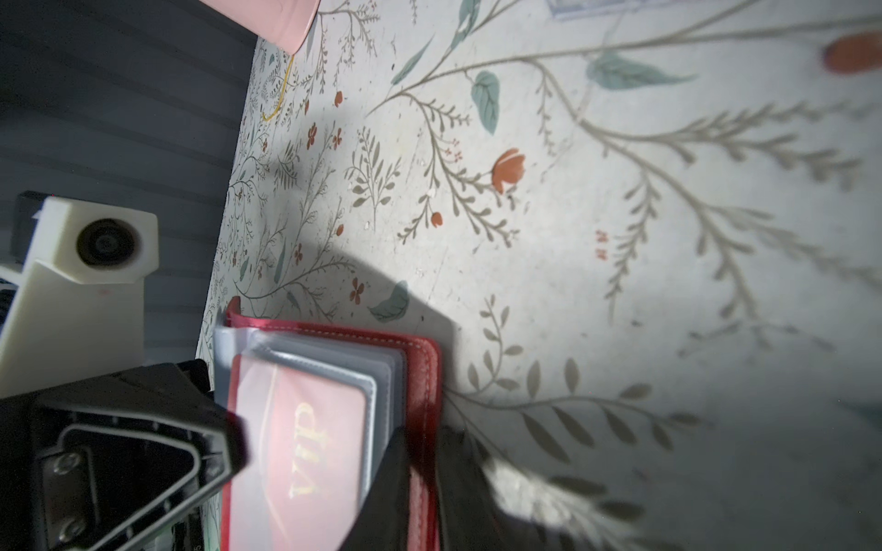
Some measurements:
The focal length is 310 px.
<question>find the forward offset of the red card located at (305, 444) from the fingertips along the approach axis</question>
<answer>0.005 metres</answer>
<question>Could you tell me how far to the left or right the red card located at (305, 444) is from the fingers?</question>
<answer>Left 0.041 metres</answer>
